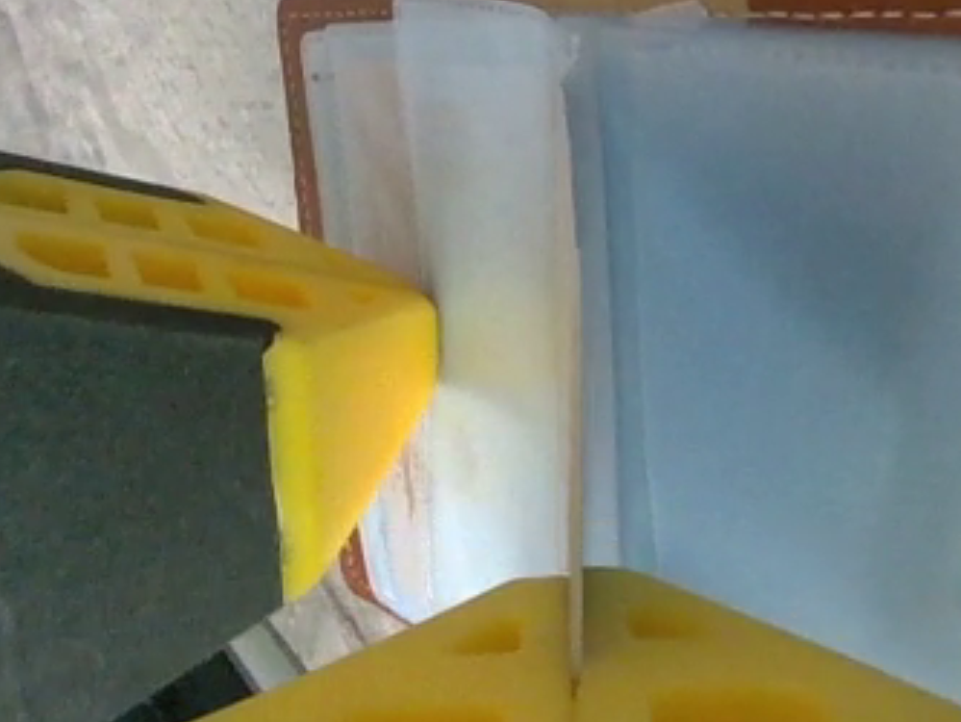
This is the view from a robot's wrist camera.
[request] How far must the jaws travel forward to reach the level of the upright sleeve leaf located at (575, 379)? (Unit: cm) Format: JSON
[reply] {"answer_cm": 3.7}
